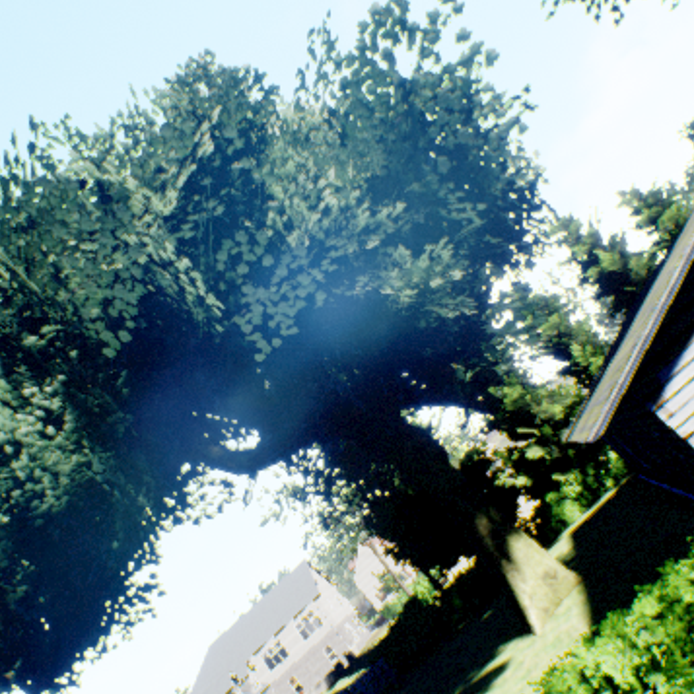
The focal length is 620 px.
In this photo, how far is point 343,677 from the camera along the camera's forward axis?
53132 mm

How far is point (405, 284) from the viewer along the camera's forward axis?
58.5ft

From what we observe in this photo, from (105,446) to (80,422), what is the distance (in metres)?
1.04

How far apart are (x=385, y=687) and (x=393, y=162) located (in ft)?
97.6

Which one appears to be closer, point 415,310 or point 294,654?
point 415,310

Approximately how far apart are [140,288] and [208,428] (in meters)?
10.6

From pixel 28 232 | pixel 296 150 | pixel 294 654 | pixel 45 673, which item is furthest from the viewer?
pixel 294 654

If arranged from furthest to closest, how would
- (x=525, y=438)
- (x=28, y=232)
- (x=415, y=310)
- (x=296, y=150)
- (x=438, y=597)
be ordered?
1. (x=525, y=438)
2. (x=438, y=597)
3. (x=415, y=310)
4. (x=296, y=150)
5. (x=28, y=232)

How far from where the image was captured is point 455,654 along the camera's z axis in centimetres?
2791

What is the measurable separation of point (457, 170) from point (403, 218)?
4.21 m

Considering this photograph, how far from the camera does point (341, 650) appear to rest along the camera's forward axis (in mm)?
65365

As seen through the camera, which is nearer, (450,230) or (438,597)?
(450,230)

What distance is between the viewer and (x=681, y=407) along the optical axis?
12.6 meters

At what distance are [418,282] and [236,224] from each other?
522cm

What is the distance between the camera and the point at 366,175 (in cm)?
1684

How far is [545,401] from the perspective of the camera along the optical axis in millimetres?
38637

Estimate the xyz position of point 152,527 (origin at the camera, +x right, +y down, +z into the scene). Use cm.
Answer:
(-572, 525, 1749)

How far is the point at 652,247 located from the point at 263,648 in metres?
54.5

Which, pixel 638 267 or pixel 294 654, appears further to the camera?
pixel 294 654

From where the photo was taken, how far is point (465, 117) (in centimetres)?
2214

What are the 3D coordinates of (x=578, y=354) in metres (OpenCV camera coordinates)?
(13.58, 0.47, 38.91)

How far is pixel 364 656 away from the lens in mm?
58728

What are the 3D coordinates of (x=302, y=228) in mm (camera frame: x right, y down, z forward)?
(-1205, -2992, 15698)
